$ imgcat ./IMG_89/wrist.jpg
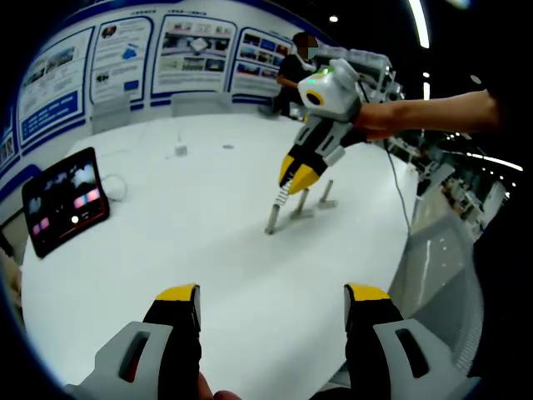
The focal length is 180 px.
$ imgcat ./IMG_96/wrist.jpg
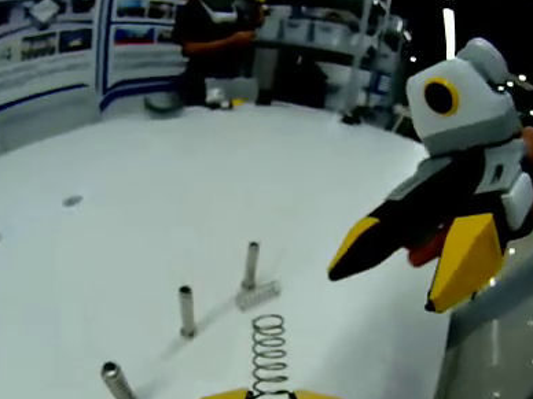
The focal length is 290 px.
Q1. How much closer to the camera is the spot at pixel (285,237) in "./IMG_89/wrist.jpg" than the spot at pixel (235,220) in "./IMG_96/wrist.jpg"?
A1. 144 mm

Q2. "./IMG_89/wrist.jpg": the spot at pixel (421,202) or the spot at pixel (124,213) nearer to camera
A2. the spot at pixel (124,213)

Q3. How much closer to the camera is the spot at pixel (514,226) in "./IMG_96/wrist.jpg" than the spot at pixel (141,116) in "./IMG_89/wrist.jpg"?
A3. 1329 mm

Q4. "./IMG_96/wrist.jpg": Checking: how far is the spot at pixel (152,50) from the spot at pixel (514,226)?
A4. ~2653 mm

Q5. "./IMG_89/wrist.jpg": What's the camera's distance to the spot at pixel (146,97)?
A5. ~1335 mm

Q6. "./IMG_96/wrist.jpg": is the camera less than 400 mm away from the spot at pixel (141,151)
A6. no

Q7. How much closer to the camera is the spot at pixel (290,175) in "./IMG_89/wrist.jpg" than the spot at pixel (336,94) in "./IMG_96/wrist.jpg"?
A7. 2006 mm

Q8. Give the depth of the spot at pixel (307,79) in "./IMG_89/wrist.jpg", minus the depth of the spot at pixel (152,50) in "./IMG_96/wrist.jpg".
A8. -1947 mm

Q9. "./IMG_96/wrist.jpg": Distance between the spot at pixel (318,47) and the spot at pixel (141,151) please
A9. ~2072 mm

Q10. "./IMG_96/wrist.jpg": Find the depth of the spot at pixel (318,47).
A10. ~2219 mm

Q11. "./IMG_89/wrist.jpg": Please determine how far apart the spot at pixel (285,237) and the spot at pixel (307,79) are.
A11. ~251 mm

